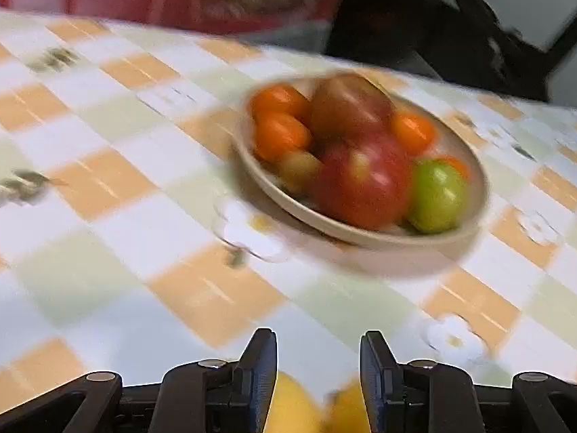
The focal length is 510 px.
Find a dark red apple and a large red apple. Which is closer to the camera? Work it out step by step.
Dark red apple: pixel (350, 108), depth ≈ 33.2 cm
Large red apple: pixel (365, 178), depth ≈ 28.8 cm
Comparison: 28.8 < 33.2
Answer: large red apple
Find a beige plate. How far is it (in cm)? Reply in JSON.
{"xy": [244, 148], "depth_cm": 32.4}
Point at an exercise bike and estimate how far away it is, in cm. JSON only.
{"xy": [395, 13], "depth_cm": 134.0}
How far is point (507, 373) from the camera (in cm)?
28.1
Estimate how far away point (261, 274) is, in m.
0.286
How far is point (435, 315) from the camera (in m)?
0.300
